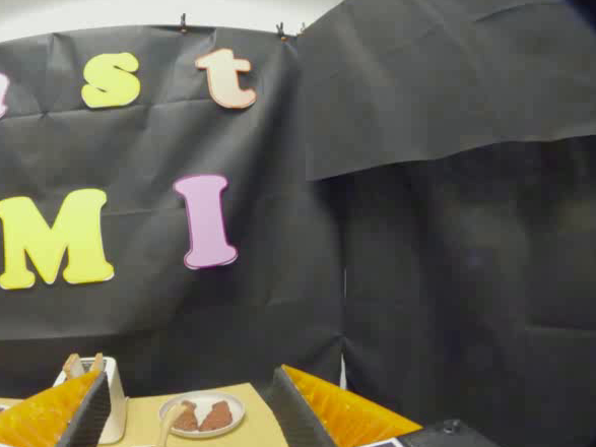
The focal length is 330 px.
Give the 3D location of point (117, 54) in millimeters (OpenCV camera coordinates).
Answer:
(-556, -697, 874)

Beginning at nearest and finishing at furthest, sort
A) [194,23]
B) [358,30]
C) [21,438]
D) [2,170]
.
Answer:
[21,438] → [2,170] → [358,30] → [194,23]

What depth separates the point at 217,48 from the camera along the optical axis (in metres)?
1.059

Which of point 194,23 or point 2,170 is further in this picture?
point 194,23

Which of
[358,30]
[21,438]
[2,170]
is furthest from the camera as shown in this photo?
[358,30]

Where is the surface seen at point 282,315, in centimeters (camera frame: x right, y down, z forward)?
(-3.8, 34.0, 104.7)

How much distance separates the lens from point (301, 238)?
107.9cm

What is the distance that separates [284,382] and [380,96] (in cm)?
89.1

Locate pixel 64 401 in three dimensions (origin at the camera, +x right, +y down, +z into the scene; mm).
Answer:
(-82, 79, 83)

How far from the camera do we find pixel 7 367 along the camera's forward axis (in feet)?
1.898

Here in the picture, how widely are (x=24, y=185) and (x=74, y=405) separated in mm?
959

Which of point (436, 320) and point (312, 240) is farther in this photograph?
point (312, 240)

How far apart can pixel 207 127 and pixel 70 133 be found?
442 millimetres

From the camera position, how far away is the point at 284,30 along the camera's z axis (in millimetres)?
1246

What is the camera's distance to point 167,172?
0.926m

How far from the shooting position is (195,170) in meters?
0.964

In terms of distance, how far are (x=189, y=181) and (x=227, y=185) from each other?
12.1cm

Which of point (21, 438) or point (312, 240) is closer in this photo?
point (21, 438)

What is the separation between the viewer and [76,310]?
740 mm

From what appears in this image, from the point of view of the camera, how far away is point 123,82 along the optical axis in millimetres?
880

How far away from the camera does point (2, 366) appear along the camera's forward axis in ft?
1.868

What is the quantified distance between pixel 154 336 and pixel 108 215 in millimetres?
439

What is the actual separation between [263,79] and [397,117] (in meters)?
0.568
